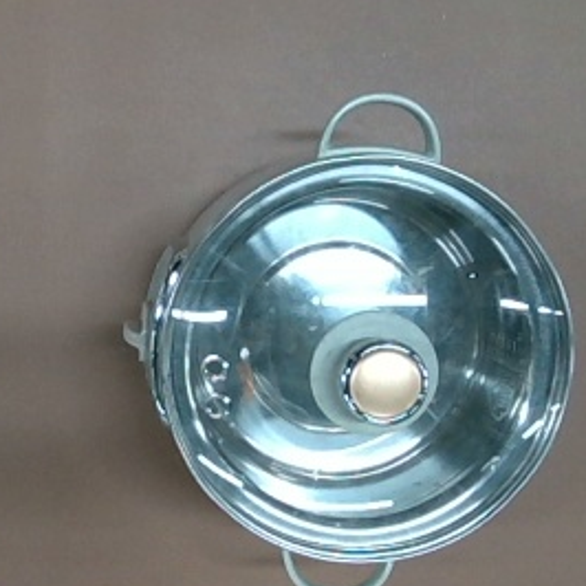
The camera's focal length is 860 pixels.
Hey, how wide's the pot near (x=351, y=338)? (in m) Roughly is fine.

Approx. 0.24 metres

